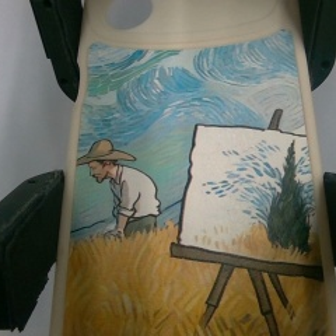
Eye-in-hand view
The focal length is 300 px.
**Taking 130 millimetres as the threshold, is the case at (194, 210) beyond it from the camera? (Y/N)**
N

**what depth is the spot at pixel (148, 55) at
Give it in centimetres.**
9.4

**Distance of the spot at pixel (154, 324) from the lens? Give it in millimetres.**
74

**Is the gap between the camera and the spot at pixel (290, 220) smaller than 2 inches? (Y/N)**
N

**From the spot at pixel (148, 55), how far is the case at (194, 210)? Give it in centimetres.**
5.0

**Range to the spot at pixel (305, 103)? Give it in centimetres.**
8.8

